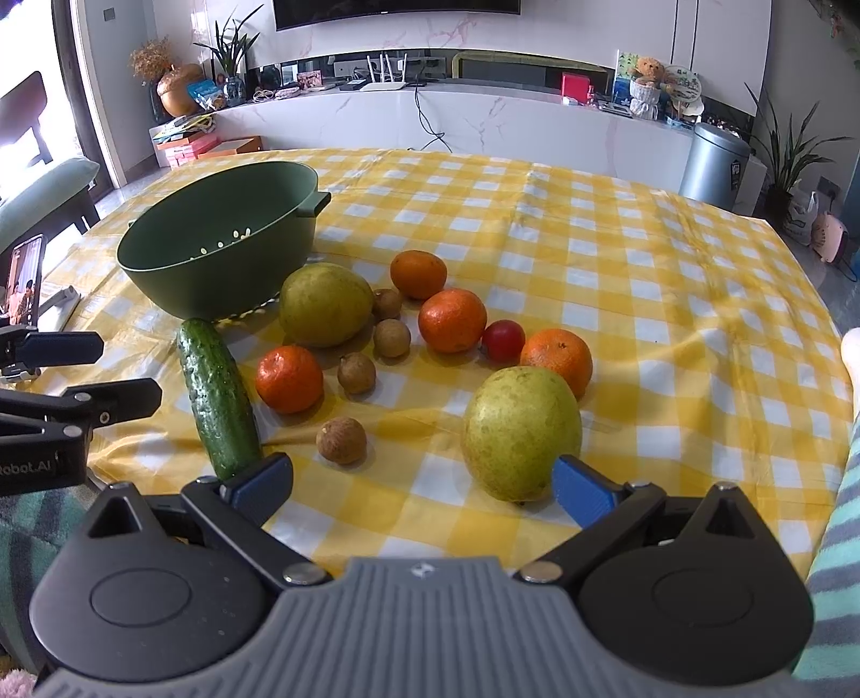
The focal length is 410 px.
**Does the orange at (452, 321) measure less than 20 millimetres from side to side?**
No.

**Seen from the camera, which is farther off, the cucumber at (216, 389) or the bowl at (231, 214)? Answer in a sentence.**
Comparing the bowl at (231, 214) and the cucumber at (216, 389), the more distant object is the bowl.

